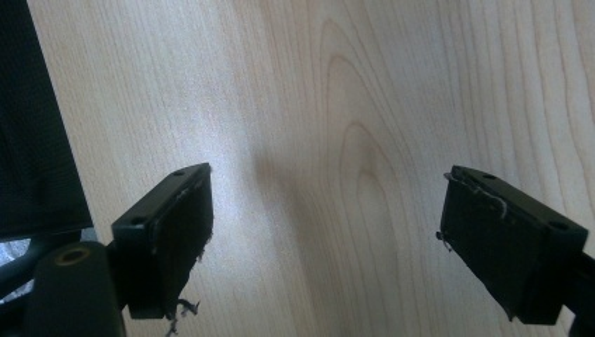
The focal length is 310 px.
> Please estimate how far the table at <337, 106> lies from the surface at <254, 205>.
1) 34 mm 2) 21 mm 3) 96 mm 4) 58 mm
4
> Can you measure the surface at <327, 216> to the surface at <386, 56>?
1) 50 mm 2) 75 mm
2
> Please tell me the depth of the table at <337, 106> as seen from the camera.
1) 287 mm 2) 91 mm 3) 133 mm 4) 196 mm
3
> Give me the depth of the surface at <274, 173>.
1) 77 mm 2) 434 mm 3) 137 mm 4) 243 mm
3
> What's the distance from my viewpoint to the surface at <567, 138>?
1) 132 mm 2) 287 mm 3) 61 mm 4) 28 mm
1
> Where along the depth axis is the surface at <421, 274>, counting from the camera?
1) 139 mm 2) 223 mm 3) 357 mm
1
